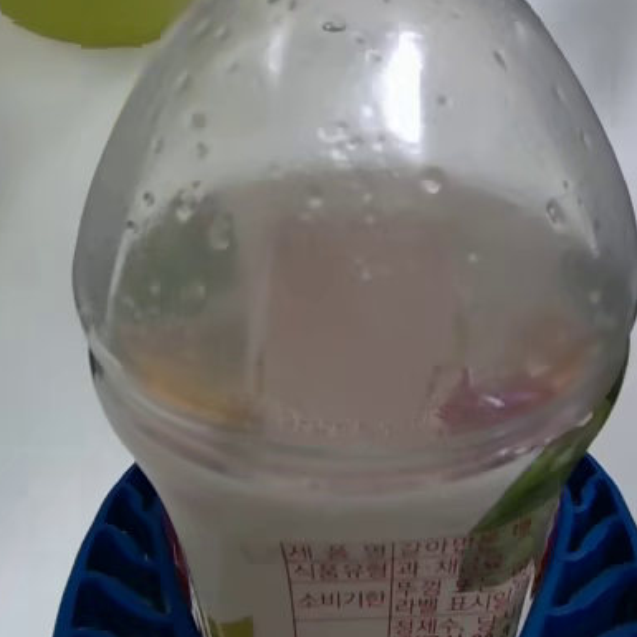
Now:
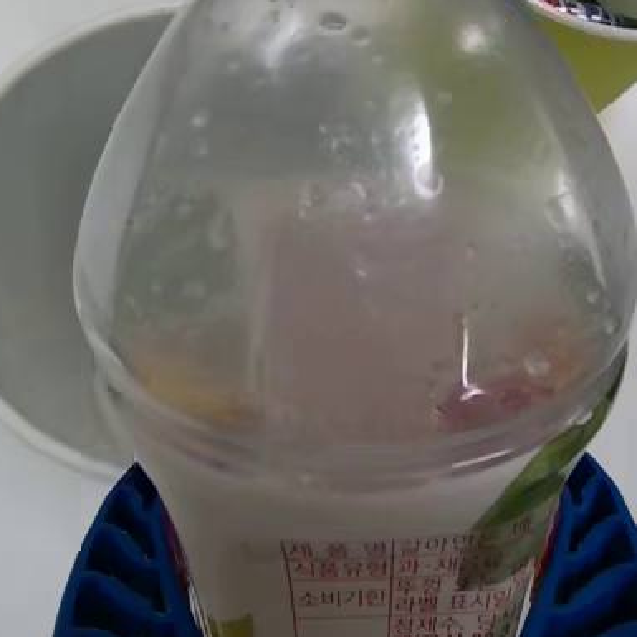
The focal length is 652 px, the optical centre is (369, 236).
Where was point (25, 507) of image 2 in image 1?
out of view
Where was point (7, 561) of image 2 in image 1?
out of view
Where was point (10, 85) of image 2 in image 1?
out of view
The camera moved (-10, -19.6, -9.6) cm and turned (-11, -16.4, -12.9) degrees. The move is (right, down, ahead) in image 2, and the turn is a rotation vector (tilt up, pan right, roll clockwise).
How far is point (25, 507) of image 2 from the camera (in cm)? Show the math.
In image 1: out of view, so can't triangulate
Depth ≈ 40.1 cm
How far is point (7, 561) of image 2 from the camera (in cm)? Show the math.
In image 1: out of view, so can't triangulate
Depth ≈ 39.0 cm
